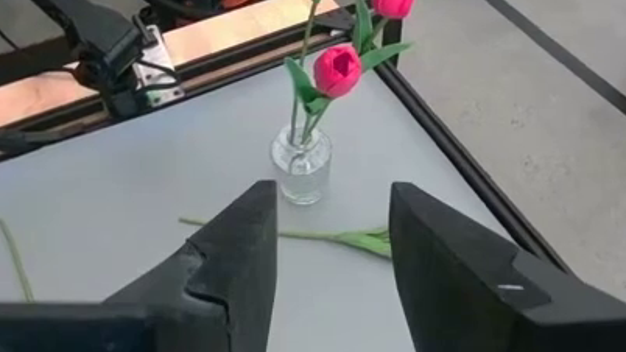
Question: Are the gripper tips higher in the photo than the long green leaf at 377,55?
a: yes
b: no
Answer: b

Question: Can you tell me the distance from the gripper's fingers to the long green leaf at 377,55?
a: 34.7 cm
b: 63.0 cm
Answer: a

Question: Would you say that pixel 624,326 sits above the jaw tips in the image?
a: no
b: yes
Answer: a

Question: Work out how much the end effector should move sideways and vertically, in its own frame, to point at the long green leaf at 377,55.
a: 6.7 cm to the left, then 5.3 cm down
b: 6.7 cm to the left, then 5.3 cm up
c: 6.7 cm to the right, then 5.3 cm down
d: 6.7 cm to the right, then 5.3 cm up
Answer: c

